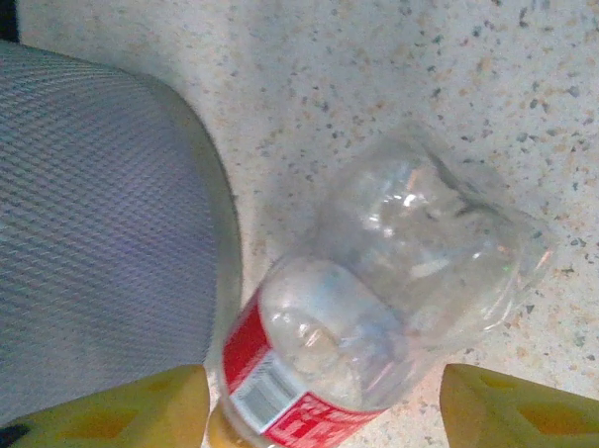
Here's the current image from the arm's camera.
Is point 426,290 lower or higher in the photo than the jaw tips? Higher.
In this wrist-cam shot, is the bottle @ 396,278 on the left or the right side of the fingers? Right.
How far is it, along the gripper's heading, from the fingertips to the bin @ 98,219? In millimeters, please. 61 mm.
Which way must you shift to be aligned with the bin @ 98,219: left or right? Left.
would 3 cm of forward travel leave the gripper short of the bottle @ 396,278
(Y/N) Y.
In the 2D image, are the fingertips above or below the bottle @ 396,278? Below.
